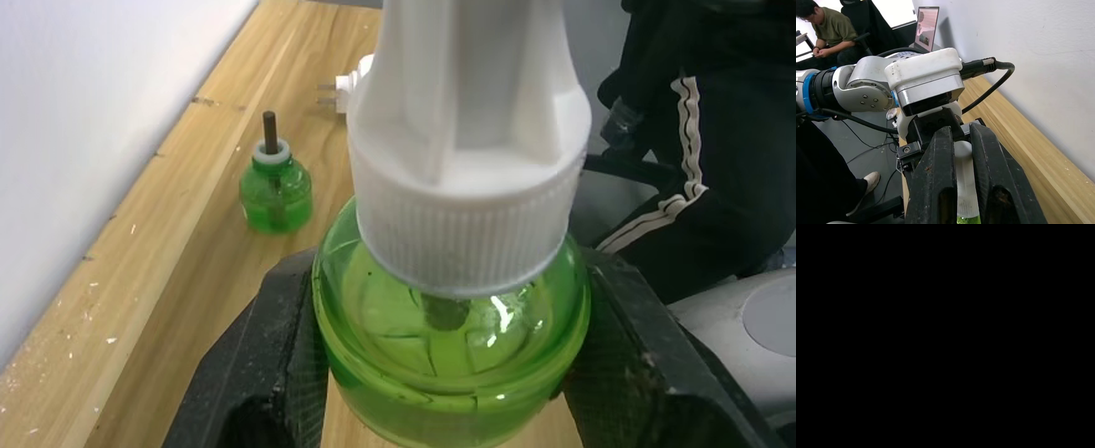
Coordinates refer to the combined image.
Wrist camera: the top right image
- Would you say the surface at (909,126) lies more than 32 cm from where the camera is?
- nope
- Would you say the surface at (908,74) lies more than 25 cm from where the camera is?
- nope
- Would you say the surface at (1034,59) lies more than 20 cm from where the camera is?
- yep
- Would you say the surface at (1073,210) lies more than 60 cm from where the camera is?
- nope
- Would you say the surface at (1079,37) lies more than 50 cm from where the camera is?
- nope
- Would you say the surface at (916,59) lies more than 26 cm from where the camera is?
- nope
